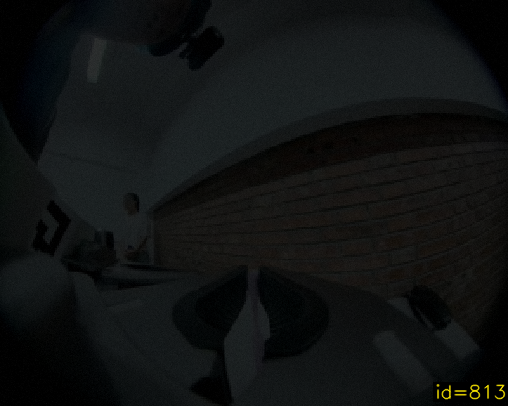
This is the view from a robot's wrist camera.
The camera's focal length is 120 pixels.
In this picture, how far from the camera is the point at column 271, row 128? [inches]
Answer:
approx. 15.9 in
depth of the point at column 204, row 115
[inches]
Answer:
approx. 29.6 in
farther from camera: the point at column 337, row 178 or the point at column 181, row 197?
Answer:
the point at column 181, row 197
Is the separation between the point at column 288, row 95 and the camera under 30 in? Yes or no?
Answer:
yes
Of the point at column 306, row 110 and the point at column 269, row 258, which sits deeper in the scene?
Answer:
the point at column 269, row 258
